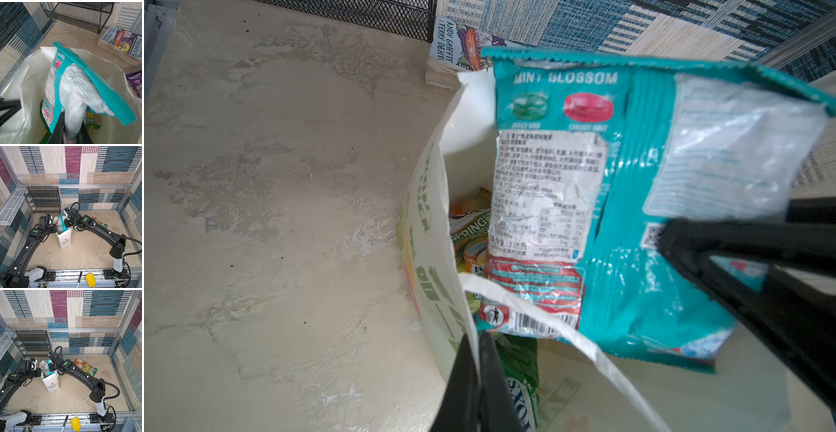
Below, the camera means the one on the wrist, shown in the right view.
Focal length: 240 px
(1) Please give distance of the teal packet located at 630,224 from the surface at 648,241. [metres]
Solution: 0.011 m.
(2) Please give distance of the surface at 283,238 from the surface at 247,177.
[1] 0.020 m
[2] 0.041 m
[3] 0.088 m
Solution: 3
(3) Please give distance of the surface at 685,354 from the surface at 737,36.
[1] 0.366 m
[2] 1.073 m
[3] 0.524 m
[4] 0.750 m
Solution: 4
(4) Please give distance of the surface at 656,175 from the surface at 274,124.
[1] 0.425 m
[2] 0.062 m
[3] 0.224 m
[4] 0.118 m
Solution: 1
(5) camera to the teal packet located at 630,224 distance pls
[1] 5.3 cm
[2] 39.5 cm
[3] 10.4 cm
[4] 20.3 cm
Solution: 3
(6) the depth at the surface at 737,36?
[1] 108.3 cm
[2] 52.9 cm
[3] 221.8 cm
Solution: 2
